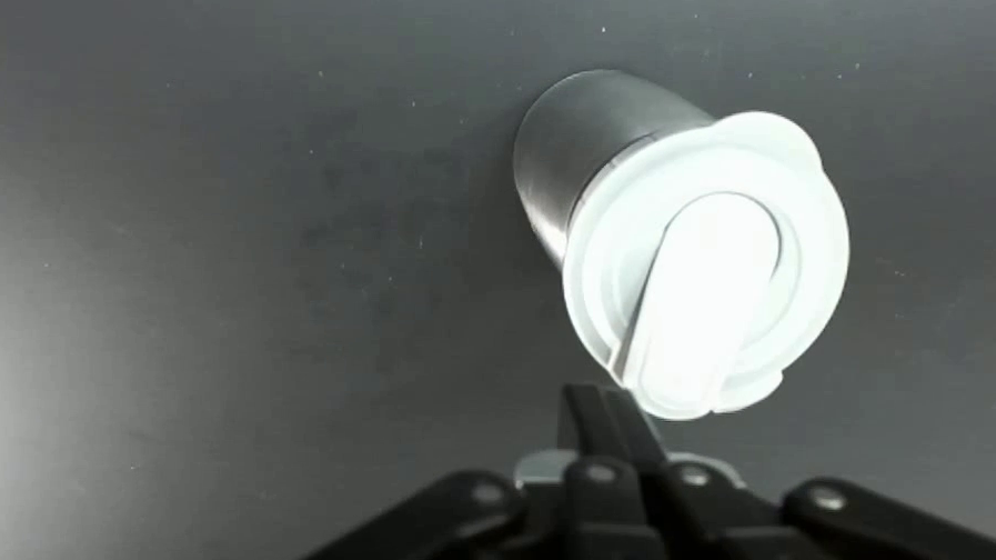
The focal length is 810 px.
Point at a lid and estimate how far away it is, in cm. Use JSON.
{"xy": [710, 245], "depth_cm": 24.5}
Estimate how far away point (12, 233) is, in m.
0.497
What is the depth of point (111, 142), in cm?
47.5
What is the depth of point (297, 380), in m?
0.530
